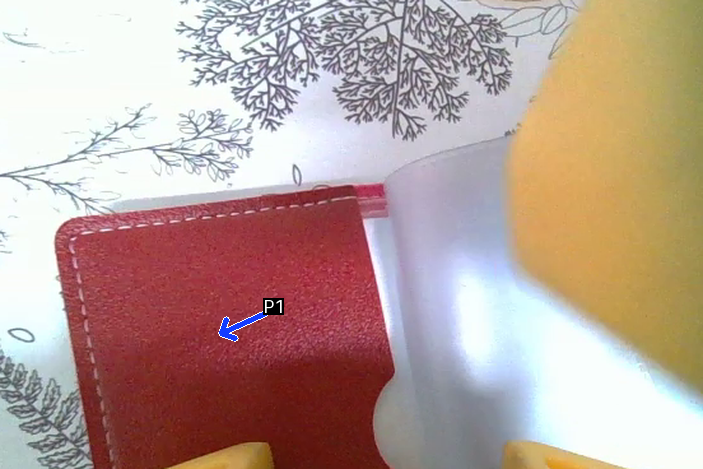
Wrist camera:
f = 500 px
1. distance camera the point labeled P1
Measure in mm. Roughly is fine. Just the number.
100
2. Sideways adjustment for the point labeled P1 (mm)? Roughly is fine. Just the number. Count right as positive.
-33
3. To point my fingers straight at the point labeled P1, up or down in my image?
up
